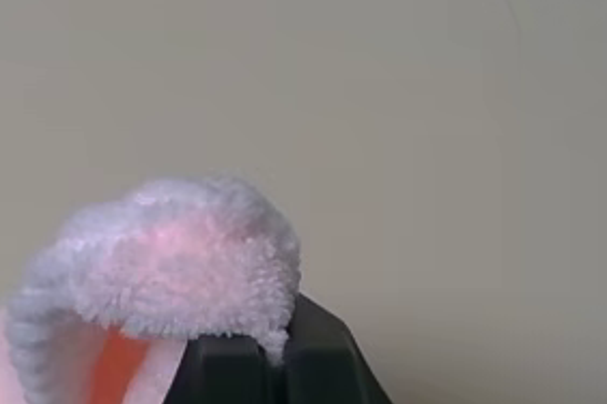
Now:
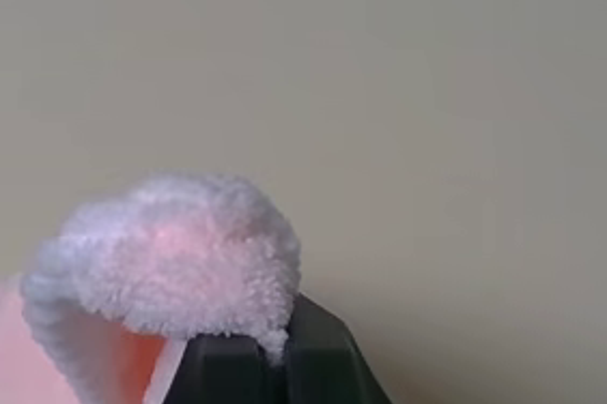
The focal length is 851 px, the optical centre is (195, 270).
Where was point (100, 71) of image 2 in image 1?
[67, 119]
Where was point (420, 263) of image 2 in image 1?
[390, 321]
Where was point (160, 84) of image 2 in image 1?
[128, 134]
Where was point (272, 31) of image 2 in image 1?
[241, 82]
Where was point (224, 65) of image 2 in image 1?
[194, 116]
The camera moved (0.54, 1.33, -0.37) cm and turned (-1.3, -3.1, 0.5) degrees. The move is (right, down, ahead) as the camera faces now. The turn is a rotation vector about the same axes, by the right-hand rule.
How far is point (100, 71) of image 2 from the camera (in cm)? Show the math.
In image 1: (67, 119)
Lens distortion: small
Corrected for the turn = (67, 119) rotated by (1.3, 3.1, -0.5) degrees = (112, 101)
Parallax in y = 101 − 71 = 30 px
Pixels from centre = 101 − 270 = -169 px
Depth = (focal length × move down − pixels from centre × move ahead) ÷ parallax = (851 × 1.33 − (-169) × (-0.37)) ÷ 30 = (1131.83 − 62.53) ÷ 30 = 1069.3 ÷ 30 = 35.6 cm
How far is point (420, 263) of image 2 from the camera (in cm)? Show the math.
In image 1: (390, 321)
Lens distortion: small
Corrected for the turn = (390, 321) rotated by (1.3, 3.1, -0.5) degrees = (439, 300)
Parallax in y = 300 − 263 = 37 px
Pixels from centre = 300 − 270 = 30 px
Depth = (focal length × move down − pixels from centre × move ahead) ÷ parallax = (851 × 1.33 − 30 × (-0.37)) ÷ 37 = (1131.83 − (-11.1)) ÷ 37 = 1142.93 ÷ 37 = 30.9 cm
